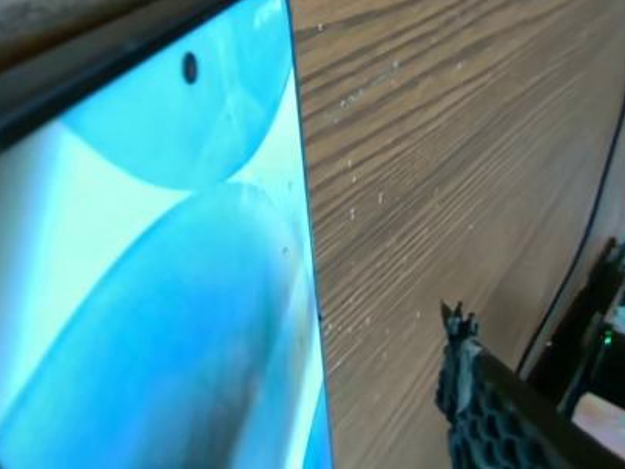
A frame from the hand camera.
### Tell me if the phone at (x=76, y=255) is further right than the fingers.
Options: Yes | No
No

